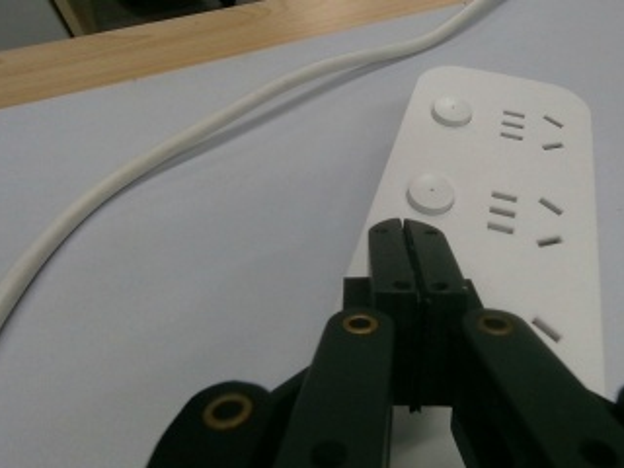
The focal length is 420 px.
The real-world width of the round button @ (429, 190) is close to 14 mm.
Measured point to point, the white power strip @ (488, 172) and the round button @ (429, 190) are 23 mm apart.
